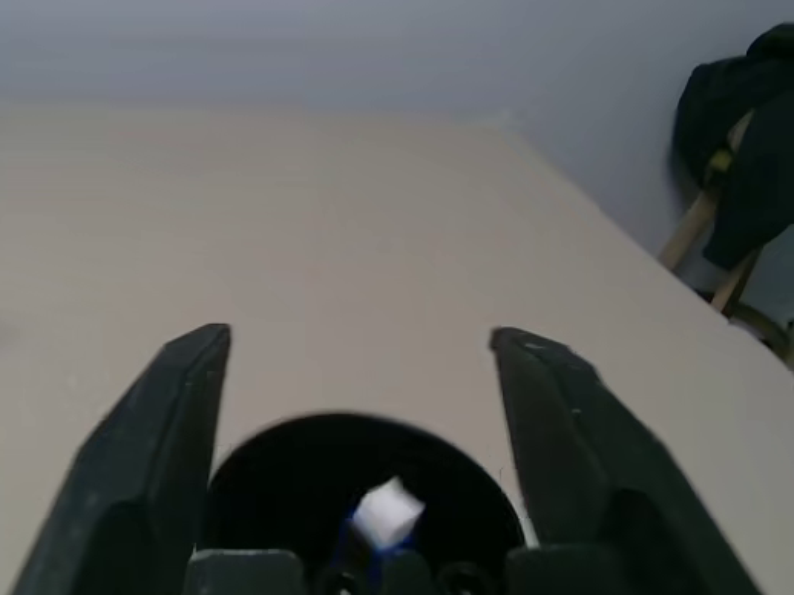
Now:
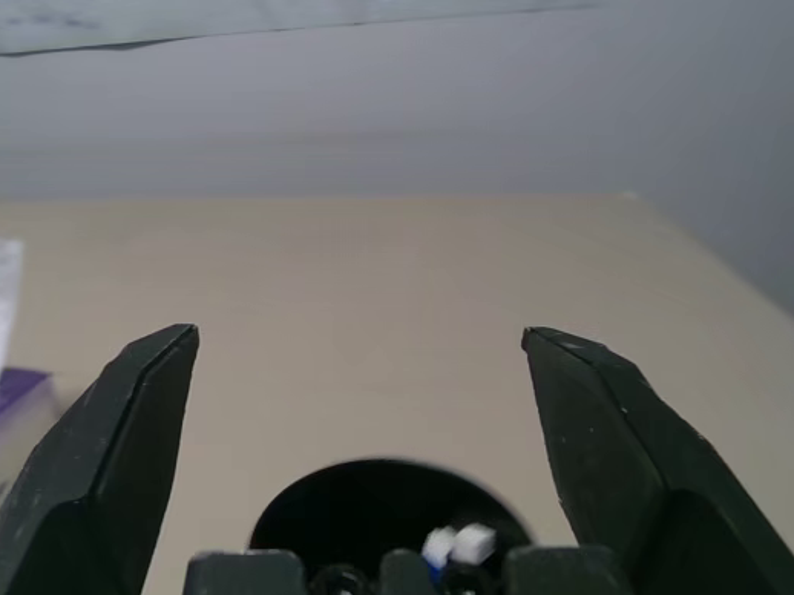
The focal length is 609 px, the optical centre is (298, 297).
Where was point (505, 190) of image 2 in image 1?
[377, 109]
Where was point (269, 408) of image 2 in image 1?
[157, 342]
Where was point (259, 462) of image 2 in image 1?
hidden
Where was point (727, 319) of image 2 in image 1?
[592, 242]
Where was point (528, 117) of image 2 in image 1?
[402, 33]
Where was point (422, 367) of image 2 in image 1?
[317, 292]
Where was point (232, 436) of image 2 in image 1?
[117, 375]
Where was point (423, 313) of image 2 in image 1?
[313, 235]
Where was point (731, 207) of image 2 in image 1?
[577, 135]
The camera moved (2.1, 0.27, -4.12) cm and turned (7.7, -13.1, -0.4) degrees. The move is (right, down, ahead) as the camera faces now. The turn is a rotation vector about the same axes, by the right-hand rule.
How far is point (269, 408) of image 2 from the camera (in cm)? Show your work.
Same point in image 1: (157, 342)
Lens distortion: small
Without the rotation = (157, 342) rotated by (-7.7, 13.1, 0.4) degrees = (297, 423)
Parallax in x = 297 − 269 = 28 px
Pixels from centre = 297 − 298 = -1 px
Depth = (focal length × move right − pixels from centre × move ahead) ÷ parallax = (609 × 2.1 − (-1) × (-4.12)) ÷ 28 = (1278.9 − 4.12) ÷ 28 = 1274.78 ÷ 28 = 45.5 cm
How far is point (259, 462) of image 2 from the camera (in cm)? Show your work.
Same point in image 1: hidden, so can't triangulate
Depth by eye ≈ 40.2 cm
